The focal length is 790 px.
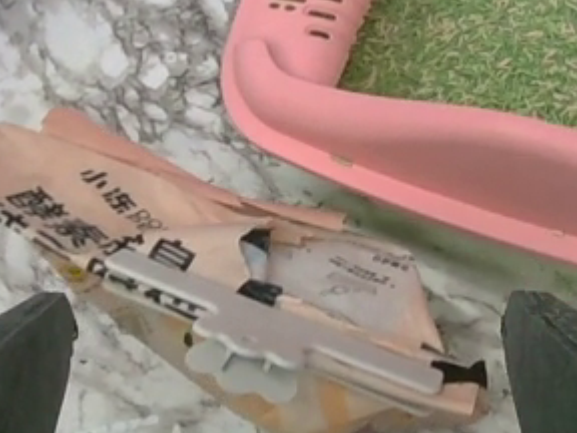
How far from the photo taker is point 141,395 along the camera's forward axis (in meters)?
0.509

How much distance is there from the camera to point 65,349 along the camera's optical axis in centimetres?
14.7

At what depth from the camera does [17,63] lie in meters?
0.662

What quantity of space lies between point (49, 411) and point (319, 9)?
13.79 inches

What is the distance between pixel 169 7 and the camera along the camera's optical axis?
617mm

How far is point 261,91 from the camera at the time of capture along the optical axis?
431 millimetres

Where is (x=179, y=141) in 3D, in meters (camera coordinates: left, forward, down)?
(0.077, 0.567, -0.054)

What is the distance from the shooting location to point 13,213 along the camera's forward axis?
1.188ft

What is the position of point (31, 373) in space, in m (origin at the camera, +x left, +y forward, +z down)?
(0.041, 0.128, 0.025)

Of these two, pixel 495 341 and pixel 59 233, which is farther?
pixel 495 341

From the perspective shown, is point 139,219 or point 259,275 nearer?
point 259,275

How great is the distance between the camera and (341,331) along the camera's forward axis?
12.72 inches

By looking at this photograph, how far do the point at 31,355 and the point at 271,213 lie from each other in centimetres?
28.0

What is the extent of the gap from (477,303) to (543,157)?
0.493ft

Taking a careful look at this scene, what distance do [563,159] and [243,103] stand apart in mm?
200

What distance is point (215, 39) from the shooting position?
1.928ft

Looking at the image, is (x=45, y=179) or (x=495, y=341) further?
(x=495, y=341)
